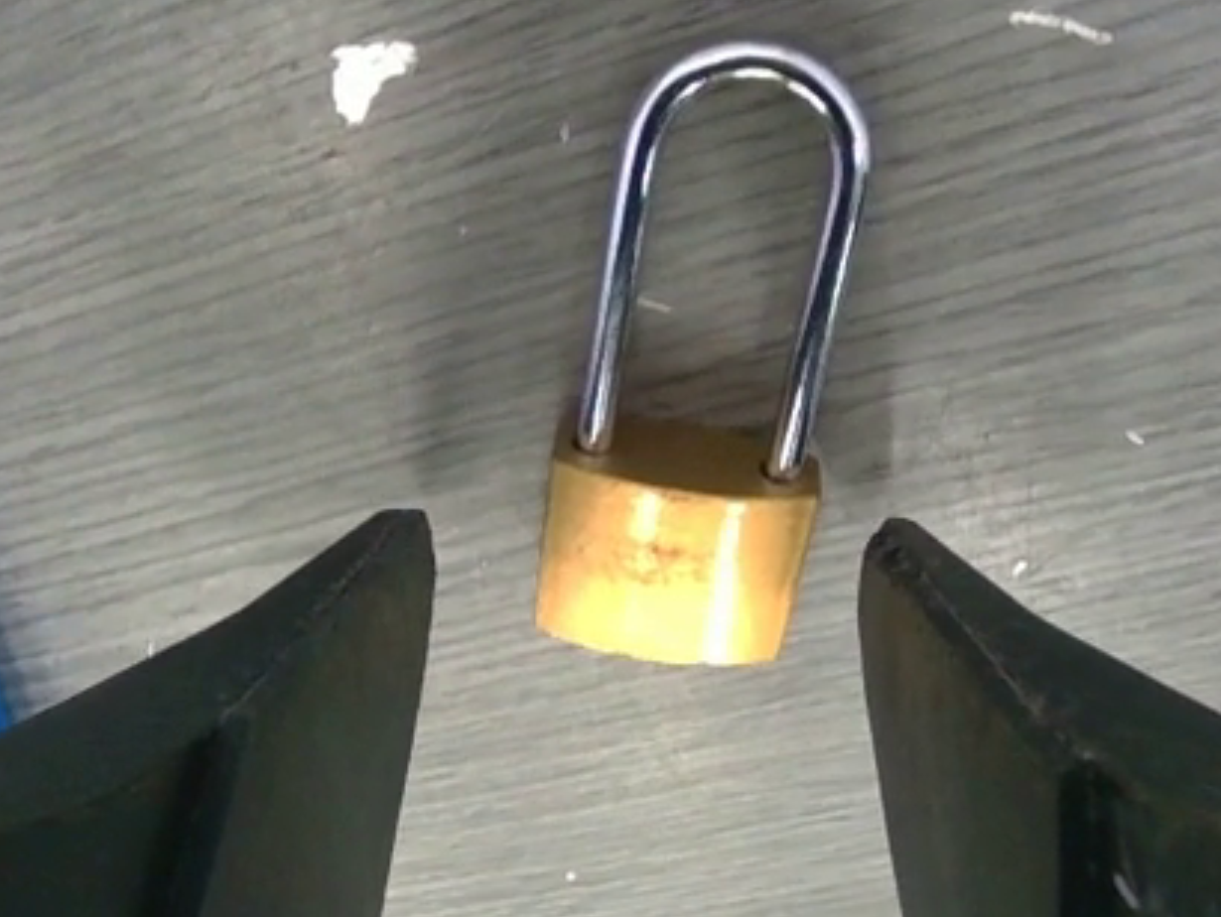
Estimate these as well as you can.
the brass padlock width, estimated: 1.0 inches.
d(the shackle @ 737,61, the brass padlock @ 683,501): 1.9 inches.
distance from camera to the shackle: 4.6 inches.
